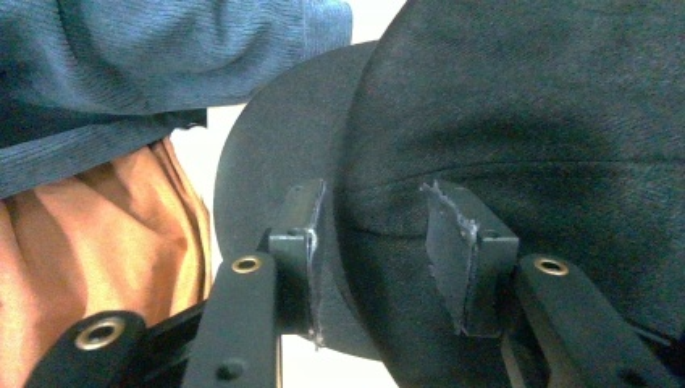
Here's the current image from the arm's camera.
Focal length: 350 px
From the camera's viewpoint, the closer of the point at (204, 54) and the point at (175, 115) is the point at (204, 54).
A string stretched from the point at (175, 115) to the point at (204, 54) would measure 11.1 cm.
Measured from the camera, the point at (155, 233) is 33.2 cm away.
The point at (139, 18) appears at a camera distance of 24.5 cm.
